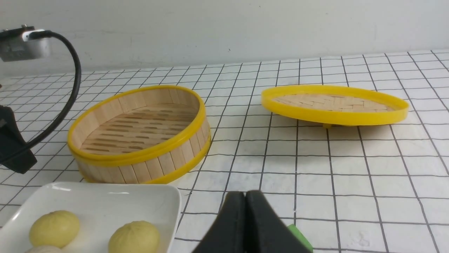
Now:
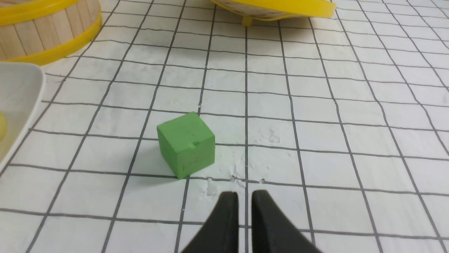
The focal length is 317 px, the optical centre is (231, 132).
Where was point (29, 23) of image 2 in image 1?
[167, 154]
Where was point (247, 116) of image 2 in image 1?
[338, 220]
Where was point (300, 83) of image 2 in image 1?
[384, 183]
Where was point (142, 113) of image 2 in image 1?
hidden
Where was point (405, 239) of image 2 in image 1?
out of view
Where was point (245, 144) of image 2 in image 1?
[338, 249]
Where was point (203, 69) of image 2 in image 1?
[294, 174]
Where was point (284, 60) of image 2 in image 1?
[366, 160]
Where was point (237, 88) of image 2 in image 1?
[325, 191]
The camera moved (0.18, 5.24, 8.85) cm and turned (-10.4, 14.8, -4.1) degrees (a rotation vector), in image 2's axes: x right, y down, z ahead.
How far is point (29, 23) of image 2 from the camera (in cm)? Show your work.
Match in image 1: (167, 154)
Lens distortion: small
Without the rotation = (167, 154) rotated by (10.4, -14.8, 4.1) degrees = (75, 87)
Shift in y = 87 - 23 = 64 px
Pixels from centre = 87 - 132 = -45 px
Depth = (focal length * move down - pixels from centre * move ahead) / shift = (317 * 5.24 - (-45) * 8.85) / 64 = (1661.08 - (-398.25)) / 64 = 2059.33 / 64 = 32.2 cm
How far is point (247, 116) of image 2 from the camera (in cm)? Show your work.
Match in image 1: (338, 220)
Lens distortion: small
Without the rotation = (338, 220) rotated by (10.4, -14.8, 4.1) degrees = (246, 161)
Shift in y = 161 - 116 = 45 px
Pixels from centre = 161 - 132 = 29 px
Depth = (focal length * move down - pixels from centre * move ahead) / shift = (317 * 5.24 - 29 * 8.85) / 45 = (1661.08 - 256.65) / 45 = 1404.43 / 45 = 31.2 cm
